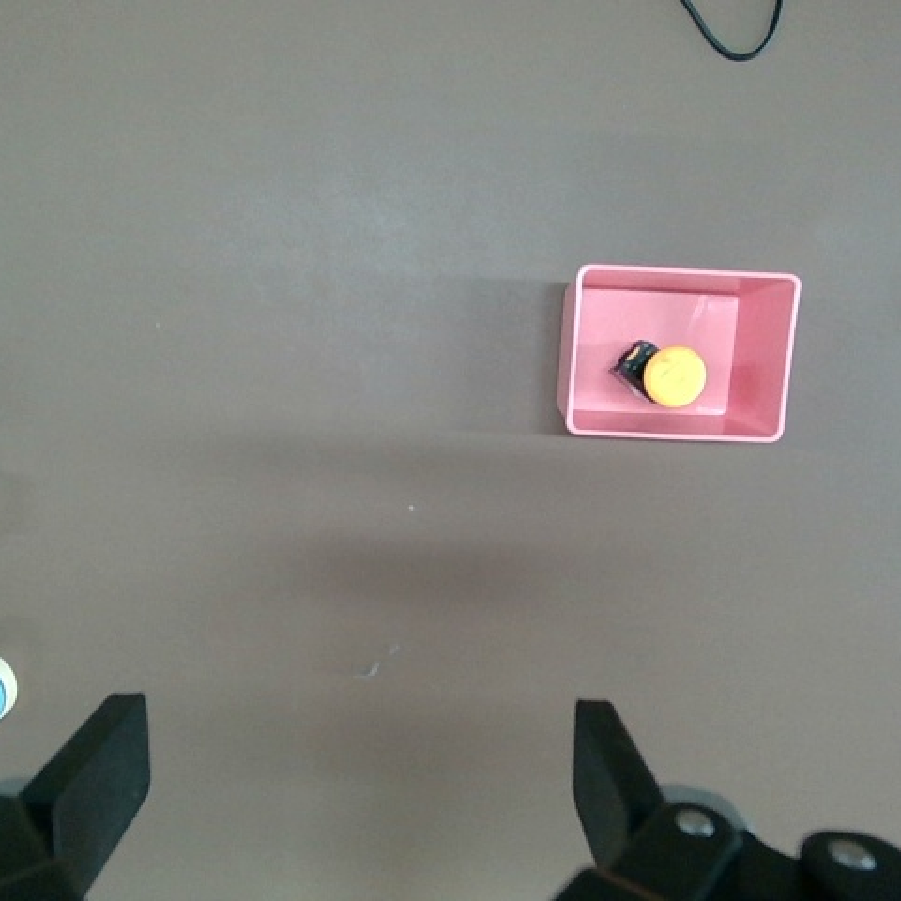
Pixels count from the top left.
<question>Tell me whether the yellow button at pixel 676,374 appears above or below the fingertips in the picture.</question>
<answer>In the picture, the yellow button at pixel 676,374 is above the fingertips.</answer>
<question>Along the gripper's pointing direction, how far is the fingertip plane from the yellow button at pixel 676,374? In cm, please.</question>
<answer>Moving straight along its axis, the tool tip reaches the level of the yellow button at pixel 676,374 after 30.2 cm.</answer>
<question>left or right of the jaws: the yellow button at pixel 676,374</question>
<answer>To reach the yellow button at pixel 676,374, the hand has to go right.</answer>
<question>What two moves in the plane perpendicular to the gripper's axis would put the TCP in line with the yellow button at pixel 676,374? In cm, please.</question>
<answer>To line the gripper up with the yellow button at pixel 676,374 in its own frame, it should move 17.8 cm right and 7.5 cm up.</answer>
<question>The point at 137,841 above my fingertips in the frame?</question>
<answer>No.</answer>
